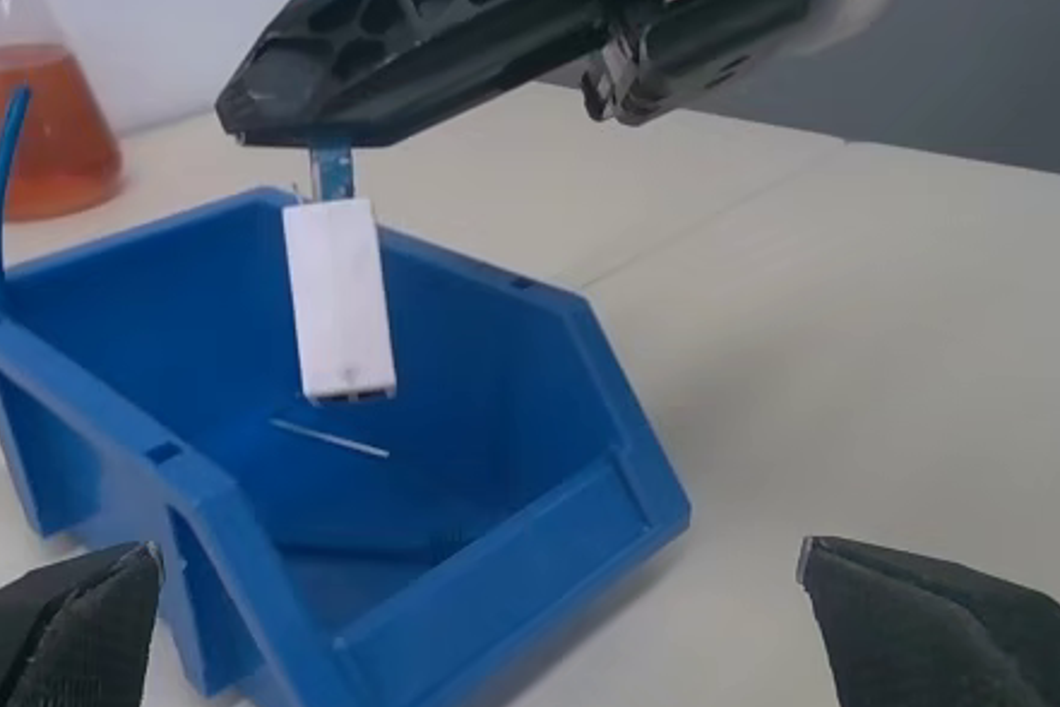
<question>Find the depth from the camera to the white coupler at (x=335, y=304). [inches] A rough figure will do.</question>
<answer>7 inches</answer>
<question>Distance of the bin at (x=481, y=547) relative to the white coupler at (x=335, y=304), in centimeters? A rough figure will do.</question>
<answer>7 centimeters</answer>
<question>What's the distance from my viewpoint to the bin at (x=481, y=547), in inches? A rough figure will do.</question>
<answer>8 inches</answer>
